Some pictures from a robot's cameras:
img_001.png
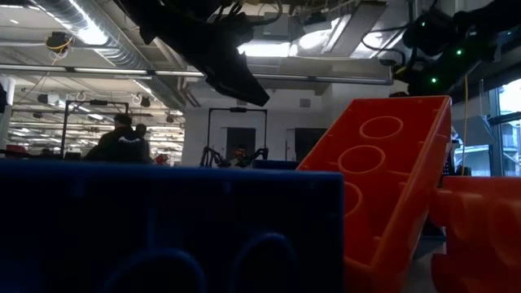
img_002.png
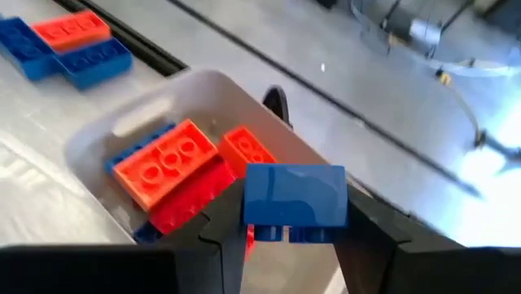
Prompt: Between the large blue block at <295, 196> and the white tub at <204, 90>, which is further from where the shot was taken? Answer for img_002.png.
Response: The white tub is further.

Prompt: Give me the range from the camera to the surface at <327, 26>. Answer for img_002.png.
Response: 233 cm, roughly.

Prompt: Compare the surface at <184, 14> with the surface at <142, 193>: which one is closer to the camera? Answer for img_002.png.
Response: The surface at <142, 193>, by the look of it.

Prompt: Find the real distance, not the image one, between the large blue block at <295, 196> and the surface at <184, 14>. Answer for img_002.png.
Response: It comes to 205 cm.

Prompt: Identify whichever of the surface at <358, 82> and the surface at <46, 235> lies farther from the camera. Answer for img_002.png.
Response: The surface at <358, 82> is further.

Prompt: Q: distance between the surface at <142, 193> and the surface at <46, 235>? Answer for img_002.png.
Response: About 10 cm.

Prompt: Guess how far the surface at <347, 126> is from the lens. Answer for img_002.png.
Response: 169 cm, roughly.

